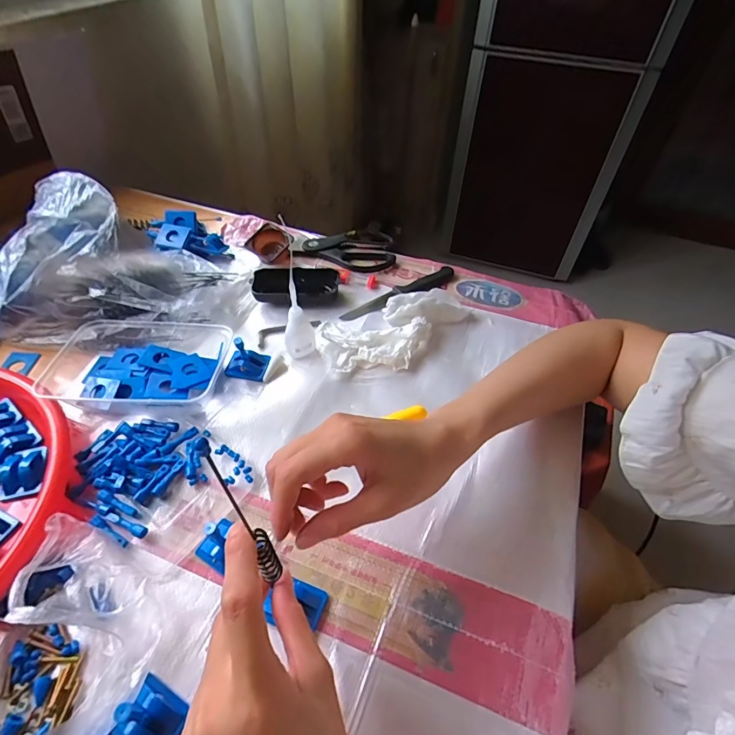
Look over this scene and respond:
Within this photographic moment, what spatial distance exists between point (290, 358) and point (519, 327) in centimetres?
28.7

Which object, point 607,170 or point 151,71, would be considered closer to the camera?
point 151,71

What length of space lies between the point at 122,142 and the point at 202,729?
1.347m

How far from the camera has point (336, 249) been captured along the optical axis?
616 mm

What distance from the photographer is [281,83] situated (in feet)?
3.574

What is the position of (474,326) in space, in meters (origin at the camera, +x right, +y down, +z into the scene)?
(0.134, -0.051, 0.533)

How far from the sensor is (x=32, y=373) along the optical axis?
1.567ft

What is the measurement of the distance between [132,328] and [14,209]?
380mm

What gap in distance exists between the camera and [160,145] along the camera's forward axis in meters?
1.135

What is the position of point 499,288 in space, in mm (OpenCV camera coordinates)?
(181, -108, 580)

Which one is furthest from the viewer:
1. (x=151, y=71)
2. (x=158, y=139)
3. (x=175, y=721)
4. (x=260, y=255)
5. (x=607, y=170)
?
(x=607, y=170)

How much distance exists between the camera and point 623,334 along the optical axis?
399mm

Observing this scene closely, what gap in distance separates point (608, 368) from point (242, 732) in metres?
0.389

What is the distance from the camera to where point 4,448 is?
0.386m

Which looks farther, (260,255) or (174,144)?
(174,144)

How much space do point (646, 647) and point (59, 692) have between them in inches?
17.12

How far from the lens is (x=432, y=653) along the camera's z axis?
302 millimetres

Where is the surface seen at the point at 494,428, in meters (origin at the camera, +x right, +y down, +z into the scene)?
(0.098, 0.047, 0.327)

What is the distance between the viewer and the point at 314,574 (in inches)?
13.22

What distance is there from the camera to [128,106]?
1053 mm

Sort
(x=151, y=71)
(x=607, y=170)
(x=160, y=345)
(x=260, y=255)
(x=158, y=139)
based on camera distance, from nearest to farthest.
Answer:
1. (x=160, y=345)
2. (x=260, y=255)
3. (x=151, y=71)
4. (x=158, y=139)
5. (x=607, y=170)

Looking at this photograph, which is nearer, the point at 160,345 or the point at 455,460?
the point at 455,460

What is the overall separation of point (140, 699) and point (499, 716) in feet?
0.765
